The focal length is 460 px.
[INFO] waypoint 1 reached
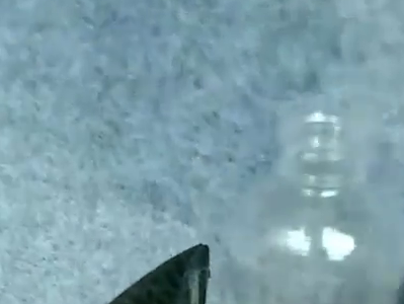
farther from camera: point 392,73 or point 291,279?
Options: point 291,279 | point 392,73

point 291,279

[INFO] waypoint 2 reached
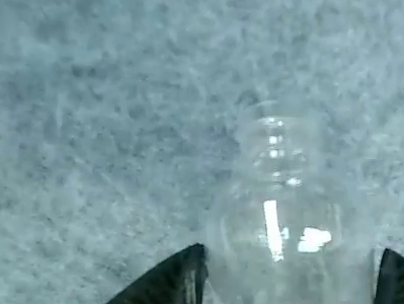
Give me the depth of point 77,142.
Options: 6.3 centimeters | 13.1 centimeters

13.1 centimeters

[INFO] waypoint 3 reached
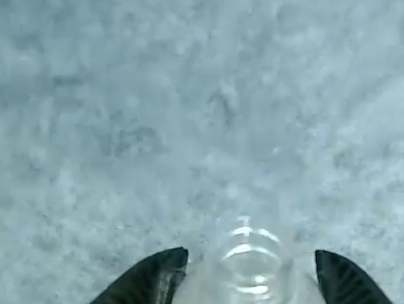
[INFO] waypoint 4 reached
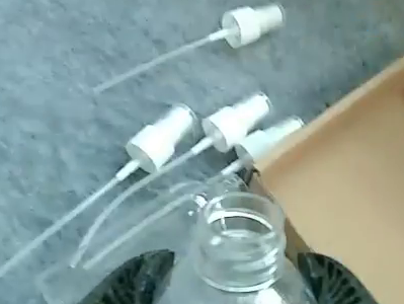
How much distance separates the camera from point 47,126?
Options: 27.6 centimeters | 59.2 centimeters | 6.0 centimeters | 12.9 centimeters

27.6 centimeters

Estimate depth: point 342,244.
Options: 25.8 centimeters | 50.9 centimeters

25.8 centimeters

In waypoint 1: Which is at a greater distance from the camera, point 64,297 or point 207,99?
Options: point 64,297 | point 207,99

point 64,297

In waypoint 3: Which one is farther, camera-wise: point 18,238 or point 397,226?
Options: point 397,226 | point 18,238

point 18,238

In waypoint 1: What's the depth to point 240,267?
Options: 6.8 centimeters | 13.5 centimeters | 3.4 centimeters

13.5 centimeters

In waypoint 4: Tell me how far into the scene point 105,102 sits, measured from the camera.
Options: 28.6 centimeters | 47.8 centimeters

28.6 centimeters

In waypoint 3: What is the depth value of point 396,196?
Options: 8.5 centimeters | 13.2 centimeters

13.2 centimeters

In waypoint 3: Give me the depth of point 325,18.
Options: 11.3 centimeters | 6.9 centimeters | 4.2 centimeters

11.3 centimeters

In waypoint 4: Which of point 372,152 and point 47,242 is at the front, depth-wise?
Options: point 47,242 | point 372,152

point 47,242

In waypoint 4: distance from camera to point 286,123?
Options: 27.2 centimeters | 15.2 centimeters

27.2 centimeters

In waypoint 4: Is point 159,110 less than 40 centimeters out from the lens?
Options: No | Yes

Yes

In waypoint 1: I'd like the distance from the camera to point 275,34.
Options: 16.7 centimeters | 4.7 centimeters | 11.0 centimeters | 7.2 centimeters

11.0 centimeters

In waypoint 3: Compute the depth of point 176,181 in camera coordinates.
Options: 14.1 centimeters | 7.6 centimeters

14.1 centimeters

